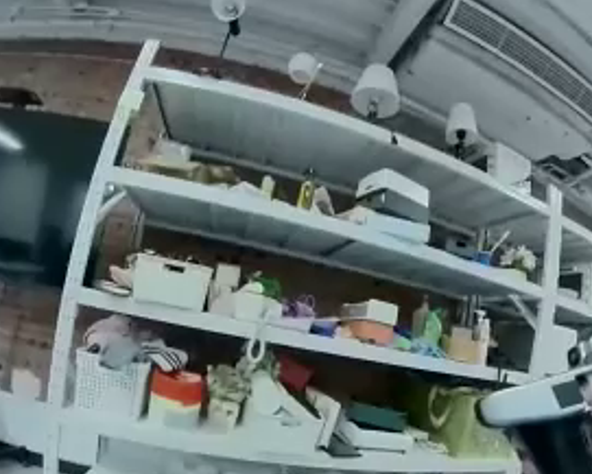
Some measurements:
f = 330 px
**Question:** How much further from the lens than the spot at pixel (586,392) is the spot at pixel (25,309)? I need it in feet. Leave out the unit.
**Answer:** 4.3

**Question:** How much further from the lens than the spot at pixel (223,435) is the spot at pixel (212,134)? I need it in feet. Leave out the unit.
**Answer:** 2.0

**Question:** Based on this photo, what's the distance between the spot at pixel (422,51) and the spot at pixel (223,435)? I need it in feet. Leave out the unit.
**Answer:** 6.9

